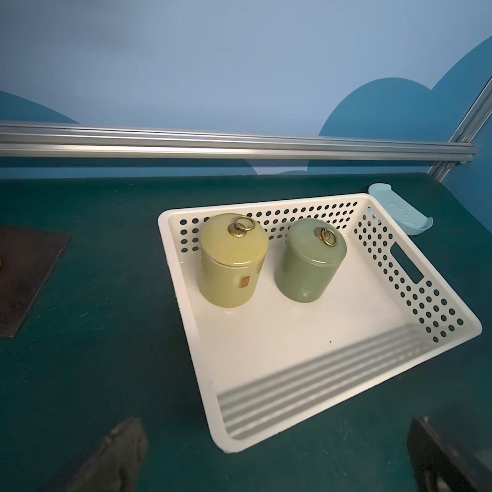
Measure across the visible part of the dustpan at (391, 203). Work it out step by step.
True size ≈ 14.5 cm
Edge pixels: (369, 186), (424, 230)
Size in pixels = √((424 − 369)² + (230 − 186)²) = 70 px
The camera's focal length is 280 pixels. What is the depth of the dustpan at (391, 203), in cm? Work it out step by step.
Depth = focal length × true size / size in pixels = 280 × 14.5 / 70 = 58.0 cm
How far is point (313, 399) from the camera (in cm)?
31.0
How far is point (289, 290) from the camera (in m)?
0.374
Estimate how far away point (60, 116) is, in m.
0.392
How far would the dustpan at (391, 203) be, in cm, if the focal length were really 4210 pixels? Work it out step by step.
Depth = focal length × true size / size in pixels = 4210 × 14.5 / 70 = 872.1 cm
